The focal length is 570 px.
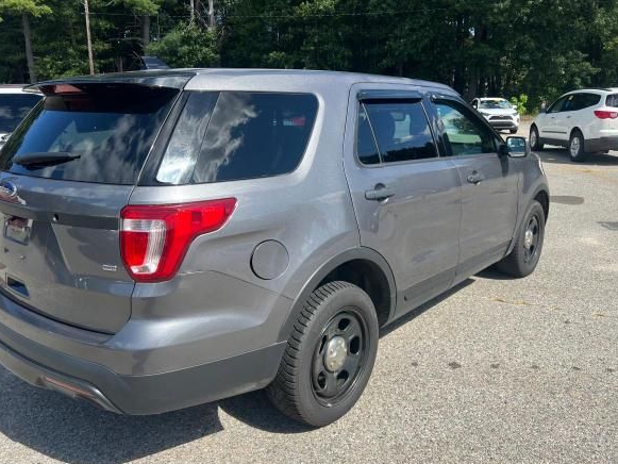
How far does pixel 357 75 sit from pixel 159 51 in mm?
39573

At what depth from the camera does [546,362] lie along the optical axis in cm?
377

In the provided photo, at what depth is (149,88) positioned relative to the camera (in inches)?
99.7

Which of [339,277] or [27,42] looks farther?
[27,42]

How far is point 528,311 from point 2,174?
12.9 ft

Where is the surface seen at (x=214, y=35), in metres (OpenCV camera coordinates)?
(-6.93, -14.34, 41.46)

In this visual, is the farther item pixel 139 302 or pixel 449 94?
pixel 449 94

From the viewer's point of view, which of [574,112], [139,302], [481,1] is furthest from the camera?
[481,1]

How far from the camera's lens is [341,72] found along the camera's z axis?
3.46 meters

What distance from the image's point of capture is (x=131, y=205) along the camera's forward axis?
2.29 metres

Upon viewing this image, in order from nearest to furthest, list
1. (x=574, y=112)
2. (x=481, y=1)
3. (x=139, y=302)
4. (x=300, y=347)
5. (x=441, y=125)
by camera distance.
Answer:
(x=139, y=302) < (x=300, y=347) < (x=441, y=125) < (x=574, y=112) < (x=481, y=1)

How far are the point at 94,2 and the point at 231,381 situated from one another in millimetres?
45426

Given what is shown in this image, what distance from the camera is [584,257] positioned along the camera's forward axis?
6.29 meters

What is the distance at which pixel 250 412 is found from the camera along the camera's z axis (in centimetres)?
319

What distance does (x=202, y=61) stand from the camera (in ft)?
133

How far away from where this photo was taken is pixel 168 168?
7.77 feet

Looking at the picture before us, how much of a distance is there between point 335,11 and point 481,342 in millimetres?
36341

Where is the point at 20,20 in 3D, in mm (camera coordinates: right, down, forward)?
(-21381, -15654, 41890)

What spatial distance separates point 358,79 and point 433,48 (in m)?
36.8

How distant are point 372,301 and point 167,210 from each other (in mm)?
1638

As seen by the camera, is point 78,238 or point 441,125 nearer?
point 78,238

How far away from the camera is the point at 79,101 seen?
111 inches

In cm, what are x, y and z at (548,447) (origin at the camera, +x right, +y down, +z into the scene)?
(120, 108, 284)
